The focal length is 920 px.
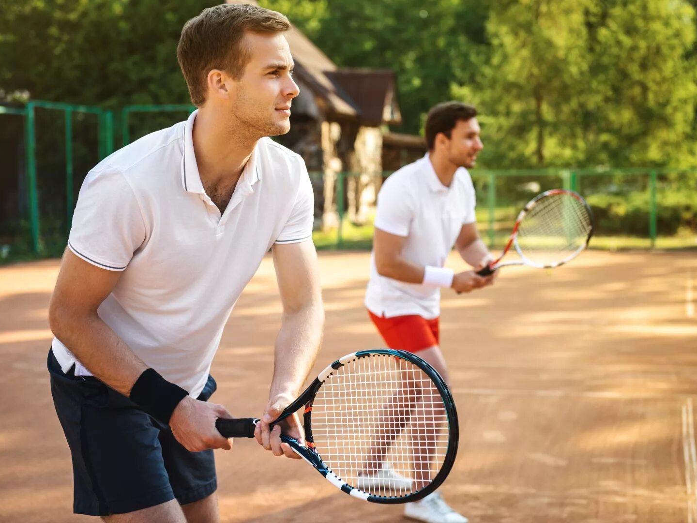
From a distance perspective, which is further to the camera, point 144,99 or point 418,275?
point 144,99

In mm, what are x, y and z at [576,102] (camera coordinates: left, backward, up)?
(-6334, -25516, 4399)

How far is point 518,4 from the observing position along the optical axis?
25914 mm

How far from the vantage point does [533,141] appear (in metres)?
25.6

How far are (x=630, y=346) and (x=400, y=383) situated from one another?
4621mm

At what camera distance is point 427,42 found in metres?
42.8

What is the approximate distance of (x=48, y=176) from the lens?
1798 centimetres

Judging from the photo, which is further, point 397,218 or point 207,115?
point 397,218

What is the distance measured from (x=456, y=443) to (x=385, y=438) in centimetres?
175

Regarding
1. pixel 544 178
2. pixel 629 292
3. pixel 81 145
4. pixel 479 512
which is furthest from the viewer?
pixel 544 178

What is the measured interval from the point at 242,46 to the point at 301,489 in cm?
275

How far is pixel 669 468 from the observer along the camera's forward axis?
4.76m

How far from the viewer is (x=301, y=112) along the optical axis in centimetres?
2263

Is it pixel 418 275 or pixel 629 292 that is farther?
pixel 629 292

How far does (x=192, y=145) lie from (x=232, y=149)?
0.11 m

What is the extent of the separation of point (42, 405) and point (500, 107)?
21.3m

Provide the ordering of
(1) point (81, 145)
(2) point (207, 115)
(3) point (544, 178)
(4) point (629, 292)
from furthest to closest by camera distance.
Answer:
(3) point (544, 178) → (1) point (81, 145) → (4) point (629, 292) → (2) point (207, 115)

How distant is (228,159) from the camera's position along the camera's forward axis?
8.34ft

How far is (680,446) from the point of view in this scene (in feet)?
16.9

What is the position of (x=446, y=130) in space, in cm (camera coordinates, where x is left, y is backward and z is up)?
(-49, -463, 66)

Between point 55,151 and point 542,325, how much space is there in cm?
1208

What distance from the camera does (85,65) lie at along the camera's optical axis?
70.1 ft

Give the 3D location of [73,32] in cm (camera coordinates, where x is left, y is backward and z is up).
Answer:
(638, -2139, 531)
